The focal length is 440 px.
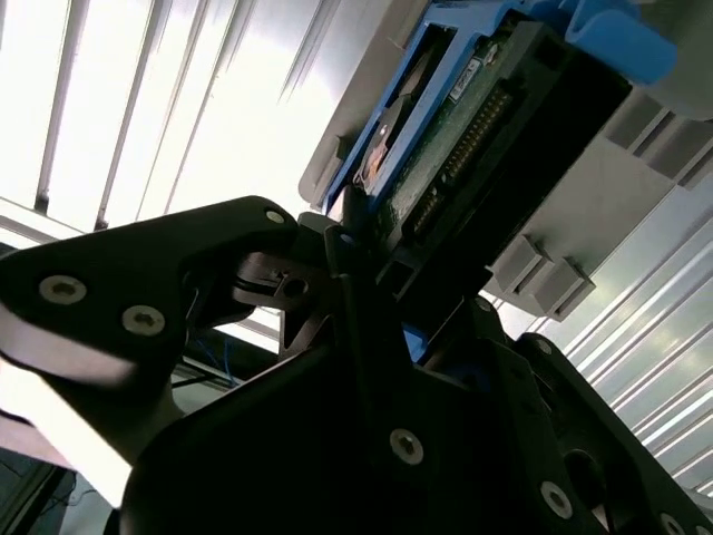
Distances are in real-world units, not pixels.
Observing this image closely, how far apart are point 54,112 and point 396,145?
233 mm

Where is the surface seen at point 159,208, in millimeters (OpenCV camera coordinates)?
(-132, -38, 297)

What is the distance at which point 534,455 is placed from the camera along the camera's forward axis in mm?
75

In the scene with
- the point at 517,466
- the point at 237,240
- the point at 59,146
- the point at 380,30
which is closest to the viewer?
the point at 517,466

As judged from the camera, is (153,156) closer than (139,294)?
No

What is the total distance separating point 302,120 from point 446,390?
0.216 metres

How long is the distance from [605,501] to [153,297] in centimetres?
9.8

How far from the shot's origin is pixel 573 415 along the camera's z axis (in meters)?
0.106

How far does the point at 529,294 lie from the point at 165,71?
0.277 meters

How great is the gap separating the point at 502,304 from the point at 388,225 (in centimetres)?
23.0

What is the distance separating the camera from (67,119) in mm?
267

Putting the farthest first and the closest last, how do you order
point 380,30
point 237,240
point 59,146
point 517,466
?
point 59,146, point 380,30, point 237,240, point 517,466

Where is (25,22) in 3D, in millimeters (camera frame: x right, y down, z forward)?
(-182, -133, 240)

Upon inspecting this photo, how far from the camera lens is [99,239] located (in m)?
0.080

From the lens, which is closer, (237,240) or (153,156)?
(237,240)

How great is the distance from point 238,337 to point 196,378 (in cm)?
99.4

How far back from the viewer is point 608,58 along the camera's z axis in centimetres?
9.0

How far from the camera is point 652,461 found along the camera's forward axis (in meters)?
0.095

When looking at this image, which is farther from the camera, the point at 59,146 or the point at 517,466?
the point at 59,146

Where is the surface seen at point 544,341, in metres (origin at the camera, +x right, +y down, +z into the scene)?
(0.054, 0.022, 0.126)

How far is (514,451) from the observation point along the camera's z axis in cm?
7.5

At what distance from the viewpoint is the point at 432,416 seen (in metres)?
0.077

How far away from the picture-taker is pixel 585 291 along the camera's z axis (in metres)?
0.289
